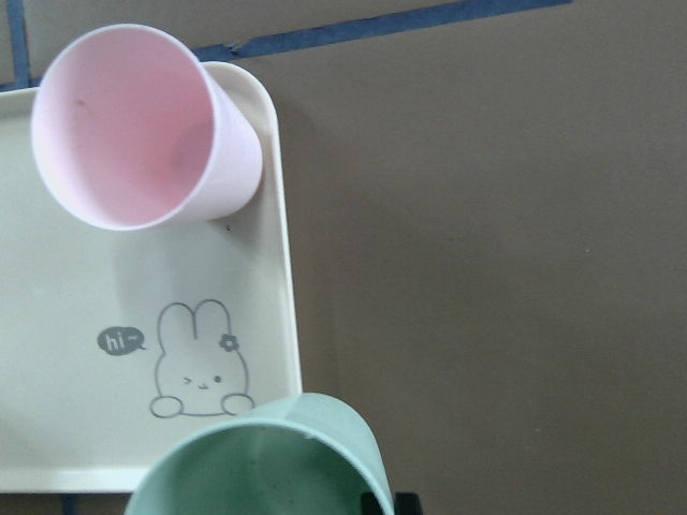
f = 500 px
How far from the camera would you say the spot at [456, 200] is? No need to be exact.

25cm

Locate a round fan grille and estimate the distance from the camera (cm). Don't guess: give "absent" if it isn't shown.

absent

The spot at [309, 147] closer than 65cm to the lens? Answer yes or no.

yes

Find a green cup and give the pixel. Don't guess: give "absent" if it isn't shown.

[259, 462]

